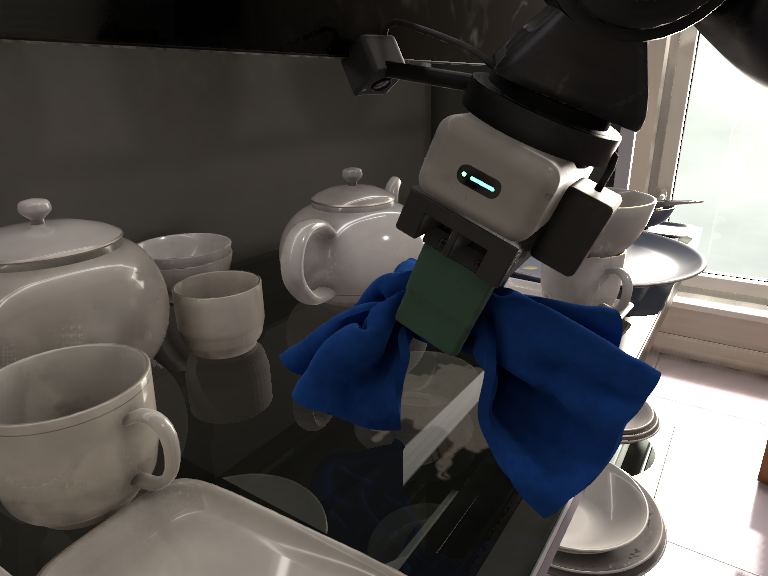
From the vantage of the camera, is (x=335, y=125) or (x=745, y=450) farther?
(x=745, y=450)

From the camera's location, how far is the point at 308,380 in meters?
0.296

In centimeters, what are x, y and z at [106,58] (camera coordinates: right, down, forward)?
(-27.4, -22.7, 54.2)

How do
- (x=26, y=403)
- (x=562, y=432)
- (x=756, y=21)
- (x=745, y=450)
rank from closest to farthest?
1. (x=756, y=21)
2. (x=562, y=432)
3. (x=26, y=403)
4. (x=745, y=450)

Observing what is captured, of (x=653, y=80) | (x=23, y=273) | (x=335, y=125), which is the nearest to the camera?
(x=23, y=273)

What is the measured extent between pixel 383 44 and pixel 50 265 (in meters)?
0.263

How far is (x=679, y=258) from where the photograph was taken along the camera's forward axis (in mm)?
683

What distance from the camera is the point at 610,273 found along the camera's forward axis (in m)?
0.475

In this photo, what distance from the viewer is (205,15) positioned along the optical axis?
213 mm

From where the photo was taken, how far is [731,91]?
357.9cm

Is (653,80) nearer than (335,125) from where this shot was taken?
No

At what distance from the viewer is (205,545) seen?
0.268 meters

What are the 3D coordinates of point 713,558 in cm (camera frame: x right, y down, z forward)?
(88.1, 72.3, 146.5)

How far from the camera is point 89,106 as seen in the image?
0.536m

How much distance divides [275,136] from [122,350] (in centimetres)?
49.0

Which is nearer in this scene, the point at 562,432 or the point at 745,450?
the point at 562,432

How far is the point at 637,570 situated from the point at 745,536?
119.1 centimetres

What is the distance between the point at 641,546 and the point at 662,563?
969 millimetres

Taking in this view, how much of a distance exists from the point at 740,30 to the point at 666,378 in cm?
247.5

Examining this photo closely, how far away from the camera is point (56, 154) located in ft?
1.702

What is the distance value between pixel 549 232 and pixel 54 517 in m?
0.273

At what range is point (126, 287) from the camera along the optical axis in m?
0.392

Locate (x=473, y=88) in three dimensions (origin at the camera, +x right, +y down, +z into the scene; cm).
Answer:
(3.7, -8.3, 22.8)
